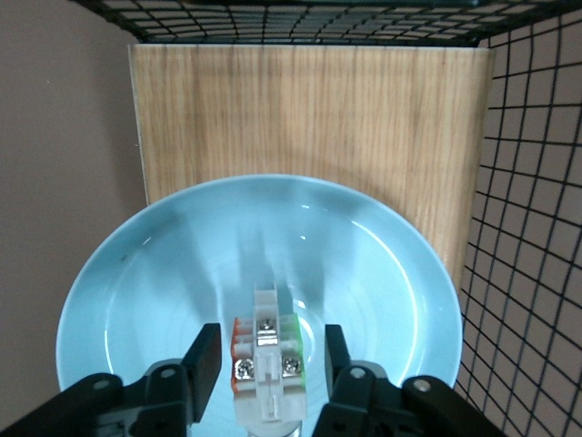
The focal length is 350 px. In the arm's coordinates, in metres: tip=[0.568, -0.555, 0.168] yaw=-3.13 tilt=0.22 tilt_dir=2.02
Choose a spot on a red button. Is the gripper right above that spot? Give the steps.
Red button: at (235, 348)
Going straight down, the gripper lands at: (271, 355)
Gap right in the picture ~ -0.015 m
Gap up in the picture ~ 0.012 m
Picture right, in the arm's axes = (cos(yaw), sin(yaw)) = (cos(-3.13), sin(-3.13)) = (-1.000, -0.012)
Picture up, in the arm's axes = (-sin(yaw), cos(yaw)) = (0.012, -1.000)
Move = gap right * picture right + gap up * picture up = -0.015 * (-1.000, -0.012) + 0.012 * (0.012, -1.000) = (0.015, -0.012) m
New position = tip + move = (0.568, -0.555) + (0.015, -0.012) = (0.583, -0.567) m
Length of the move = sqrt(0.015**2 + (-0.012)**2) = 0.019 m
Lined up (within 0.02 m)? 0.019 < 0.02, so yes
